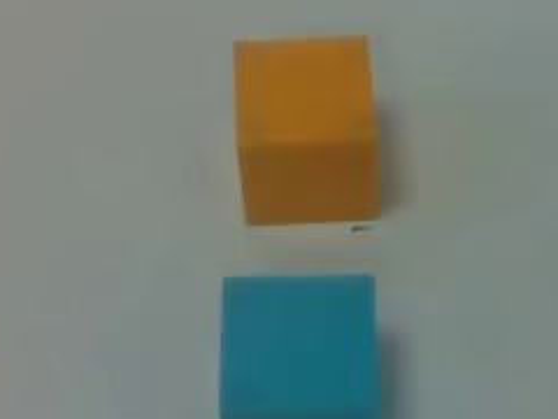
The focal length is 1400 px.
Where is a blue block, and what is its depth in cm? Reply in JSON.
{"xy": [303, 380], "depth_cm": 35.8}
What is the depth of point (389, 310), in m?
0.419
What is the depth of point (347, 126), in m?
0.408
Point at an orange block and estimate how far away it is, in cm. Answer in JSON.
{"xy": [308, 108], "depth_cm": 41.2}
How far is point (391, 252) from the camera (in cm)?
43.2
